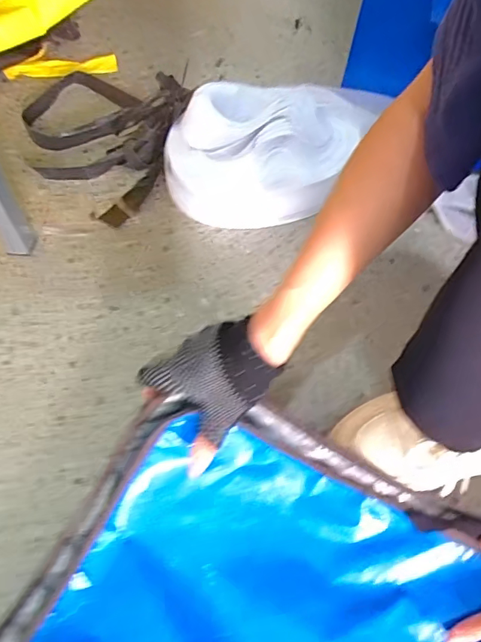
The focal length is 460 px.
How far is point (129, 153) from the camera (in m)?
0.690
